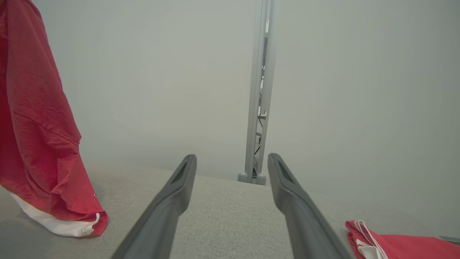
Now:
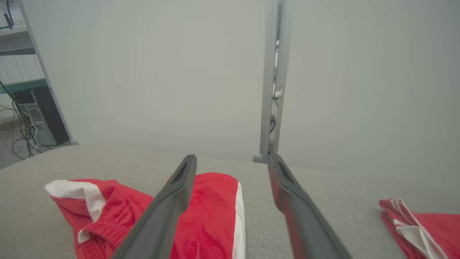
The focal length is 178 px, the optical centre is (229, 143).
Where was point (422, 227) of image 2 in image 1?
[378, 247]
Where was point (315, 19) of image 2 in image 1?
[296, 52]
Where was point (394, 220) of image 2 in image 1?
[357, 240]
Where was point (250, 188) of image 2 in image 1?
[229, 206]
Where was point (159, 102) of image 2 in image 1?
[149, 118]
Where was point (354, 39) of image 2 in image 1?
[331, 72]
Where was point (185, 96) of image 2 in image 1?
[175, 114]
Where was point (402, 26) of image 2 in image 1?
[373, 62]
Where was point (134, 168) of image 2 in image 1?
[118, 182]
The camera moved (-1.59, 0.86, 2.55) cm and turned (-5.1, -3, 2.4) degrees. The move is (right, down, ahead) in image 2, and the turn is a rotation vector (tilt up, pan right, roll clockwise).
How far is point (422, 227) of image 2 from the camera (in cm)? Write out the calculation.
Same point in image 1: (378, 247)
Lens distortion: too large to triangulate
Estimated depth ≈ 19.6 cm
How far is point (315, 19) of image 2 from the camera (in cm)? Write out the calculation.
Same point in image 1: (296, 52)
Lens distortion: small
With the camera's turn undone = (296, 52) rotated by (5.1, 3, -2.4) degrees = (306, 25)
Shift in x = 306 - 315 = -9 px, too small to triangulate
Estimated depth ≈ 49.8 cm
